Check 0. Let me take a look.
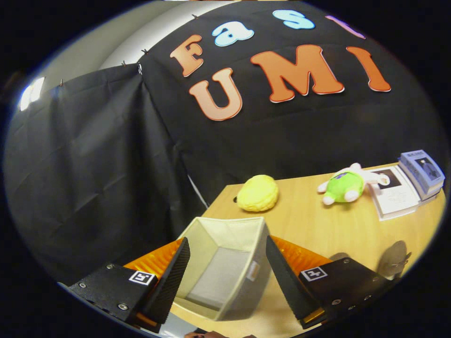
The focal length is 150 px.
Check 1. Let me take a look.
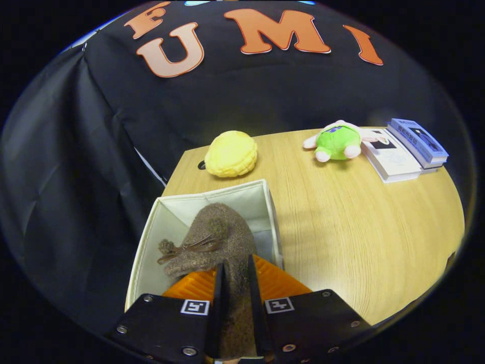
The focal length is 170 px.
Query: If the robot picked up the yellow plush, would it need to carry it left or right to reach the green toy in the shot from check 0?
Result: Right
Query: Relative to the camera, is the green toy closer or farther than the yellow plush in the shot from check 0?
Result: Closer
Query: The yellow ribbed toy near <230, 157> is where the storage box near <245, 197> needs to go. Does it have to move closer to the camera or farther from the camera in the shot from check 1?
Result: Farther
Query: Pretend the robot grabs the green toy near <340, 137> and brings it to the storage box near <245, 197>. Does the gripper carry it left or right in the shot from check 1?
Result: Left
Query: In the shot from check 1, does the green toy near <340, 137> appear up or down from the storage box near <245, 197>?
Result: Up
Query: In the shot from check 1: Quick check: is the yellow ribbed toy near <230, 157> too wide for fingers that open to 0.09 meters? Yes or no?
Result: Yes
